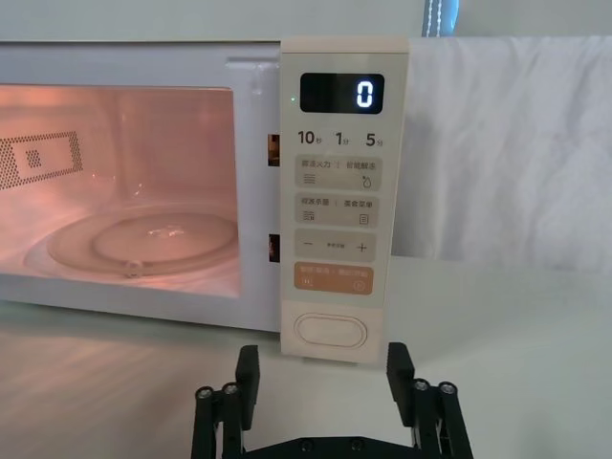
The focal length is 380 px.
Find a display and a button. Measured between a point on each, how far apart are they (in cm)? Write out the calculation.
Display: at (326, 93), depth ≈ 23.8 cm
Button: at (317, 329), depth ≈ 29.6 cm
Difference across the image ≈ 16.4 cm
Depth difference = 29.6 - 23.8 = 5.8 cm
Total distance = sqrt(difference across the image^2 + depth difference^2) = sqrt(16.4^2 + 5.8^2) = 17.4 cm
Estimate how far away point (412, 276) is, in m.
0.484
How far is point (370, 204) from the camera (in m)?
0.257
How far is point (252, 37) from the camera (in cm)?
75.5
